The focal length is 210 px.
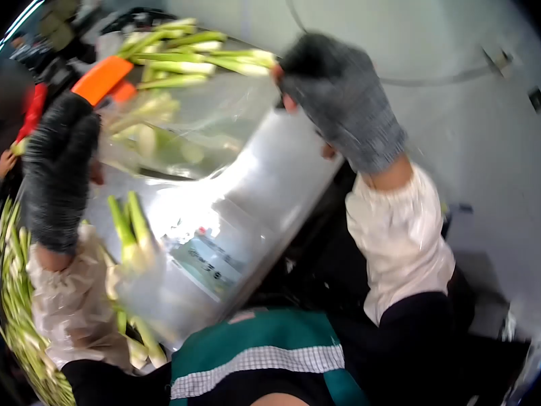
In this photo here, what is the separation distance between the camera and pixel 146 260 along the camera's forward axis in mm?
429

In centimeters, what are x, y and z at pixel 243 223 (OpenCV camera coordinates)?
(-6.5, 4.9, 50.5)

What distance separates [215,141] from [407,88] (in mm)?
602

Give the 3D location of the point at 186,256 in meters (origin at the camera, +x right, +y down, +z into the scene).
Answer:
(-0.204, 0.130, 0.463)

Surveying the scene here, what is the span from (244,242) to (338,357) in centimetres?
35.4

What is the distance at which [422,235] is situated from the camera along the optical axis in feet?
0.531

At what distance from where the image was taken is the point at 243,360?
171 millimetres

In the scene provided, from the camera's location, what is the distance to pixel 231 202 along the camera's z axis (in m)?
0.520

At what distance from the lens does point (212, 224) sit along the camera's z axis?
505mm

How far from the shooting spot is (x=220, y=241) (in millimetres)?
490

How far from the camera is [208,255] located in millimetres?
474

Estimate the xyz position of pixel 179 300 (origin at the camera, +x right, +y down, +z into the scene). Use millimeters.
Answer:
(-217, 231, 421)

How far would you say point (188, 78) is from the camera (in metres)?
0.549

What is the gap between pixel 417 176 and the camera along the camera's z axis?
14.7cm

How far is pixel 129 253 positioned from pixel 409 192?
55.7cm
